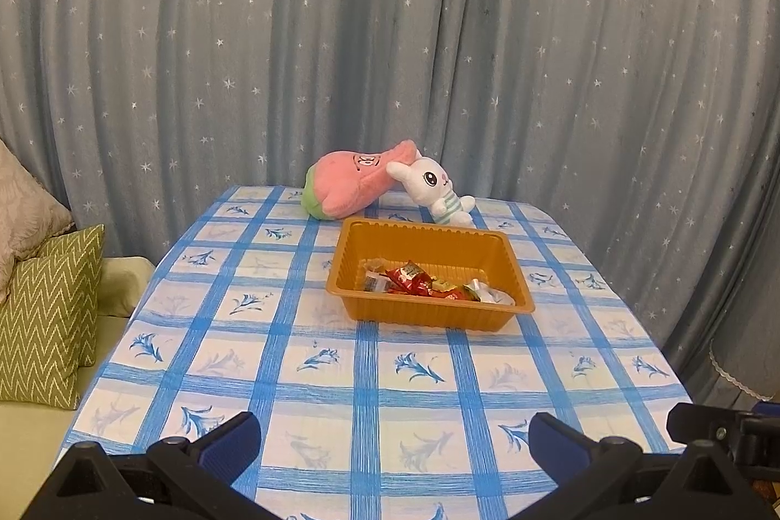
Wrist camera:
Does the orange plastic tray at column 434, row 238 come in narrower than 50 cm?
(1) No
(2) Yes
2
hey, quick one: if someone slid the blue-and-white checked cloth at column 383, row 375 over to the pink plush at column 351, row 186, would it be getting closer to the camera or farther from it?
(1) closer
(2) farther
2
If the white rabbit plush at column 434, row 188 were pushed to the blue-and-white checked cloth at column 383, row 375, would it move closer to the viewer or farther from the viewer?
(1) closer
(2) farther
1
